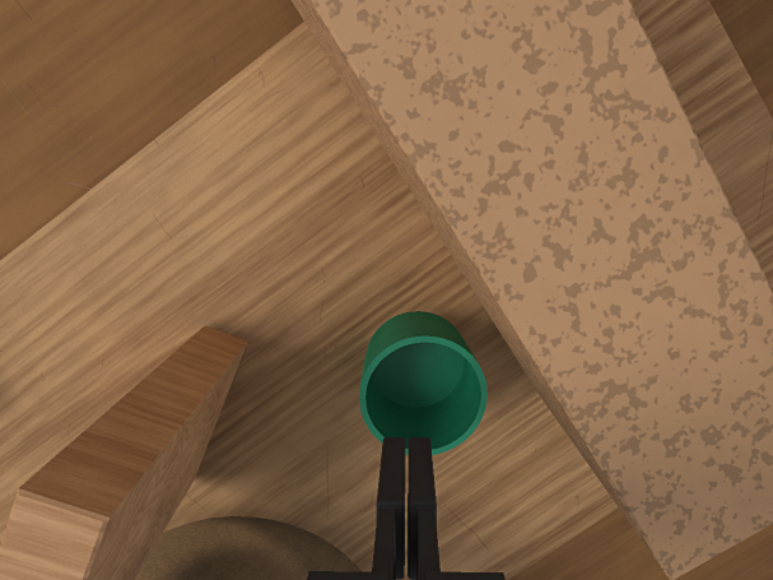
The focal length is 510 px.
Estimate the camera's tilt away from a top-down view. 13 degrees
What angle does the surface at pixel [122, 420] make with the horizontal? 90 degrees
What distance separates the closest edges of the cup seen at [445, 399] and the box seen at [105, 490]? 5.3 centimeters
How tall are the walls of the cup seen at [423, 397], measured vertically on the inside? 3.6 centimeters
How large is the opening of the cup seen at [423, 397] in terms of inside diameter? 4.6 centimeters
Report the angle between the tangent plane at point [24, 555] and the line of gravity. 90 degrees
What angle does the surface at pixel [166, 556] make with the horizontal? 77 degrees
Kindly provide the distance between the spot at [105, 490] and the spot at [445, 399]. 14.8 centimeters
